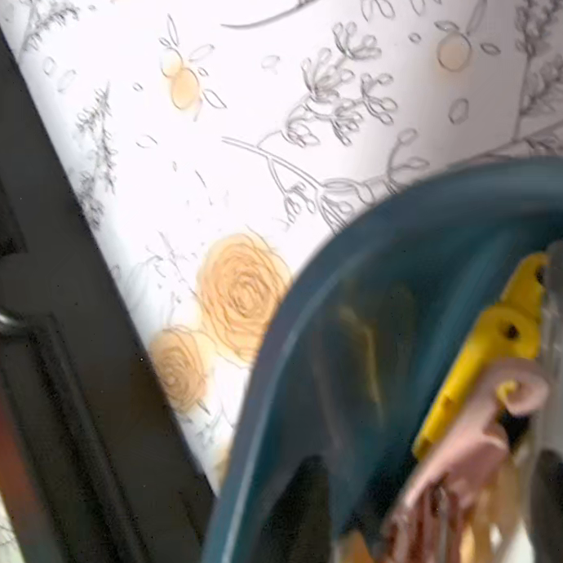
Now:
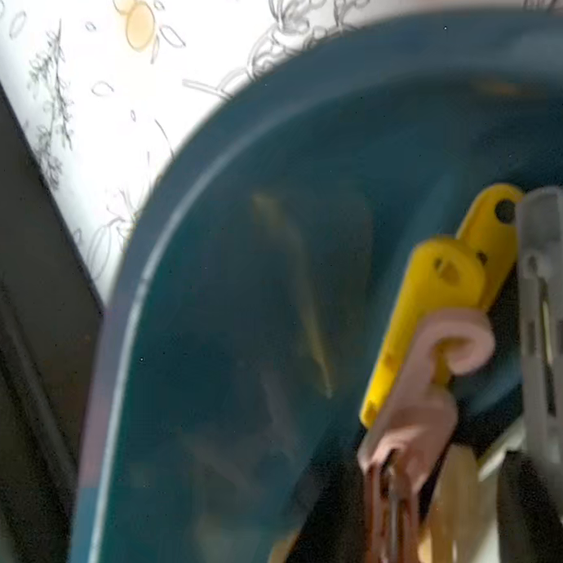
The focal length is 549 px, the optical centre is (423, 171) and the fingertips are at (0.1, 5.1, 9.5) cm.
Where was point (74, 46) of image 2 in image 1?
[121, 102]
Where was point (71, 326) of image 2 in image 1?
[105, 353]
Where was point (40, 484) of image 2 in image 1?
[85, 499]
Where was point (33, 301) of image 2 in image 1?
[76, 330]
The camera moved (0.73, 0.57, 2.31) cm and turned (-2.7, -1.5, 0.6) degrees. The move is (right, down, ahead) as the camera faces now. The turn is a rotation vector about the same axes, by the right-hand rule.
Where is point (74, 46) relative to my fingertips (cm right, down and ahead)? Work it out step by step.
Same point in image 1: (121, 102)
Lens distortion: small
With the camera's turn undone = (121, 102) rotated by (2.7, 1.5, -0.6) degrees = (137, 80)
Disparity in x = 137 - 74 = 63 px
Pixels from centre = 137 - 423 = -286 px
Depth = (focal length * move right - pixels from centre * move ahead) / disparity = (549 * 0.73 - (-286) * 2.31) / 63 = (400.77 - (-660.66)) / 63 = 1061.43 / 63 = 16.8 cm
Right of the camera ≈ -10.7 cm
Down from the camera ≈ -3.6 cm
Offset = (right, down, depth) - fingertips = (-10.7, -3.6, 16.8) - (0.1, 5.1, 9.5) = (-10.8, -8.7, 7.3) cm
Is that point where the fingertips would close? no
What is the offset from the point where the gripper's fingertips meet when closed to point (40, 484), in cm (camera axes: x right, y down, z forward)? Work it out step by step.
Same point in image 1: (85, 499)
Lens distortion: small
With the camera's turn undone = (85, 499) rotated by (2.7, 1.5, -0.6) degrees = (116, 463)
Disparity in x = 116 - 40 = 76 px
Pixels from centre = 116 - 423 = -307 px
Depth = (focal length * move right - pixels from centre * move ahead) / disparity = (549 * 0.73 - (-307) * 2.31) / 76 = (400.77 - (-709.17)) / 76 = 1109.94 / 76 = 14.6 cm
Right of the camera ≈ -10.3 cm
Down from the camera ≈ 7.8 cm
Offset = (right, down, depth) - fingertips = (-10.3, 7.8, 14.6) - (0.1, 5.1, 9.5) = (-10.4, 2.7, 5.1) cm
Is that point where the fingertips would close? no
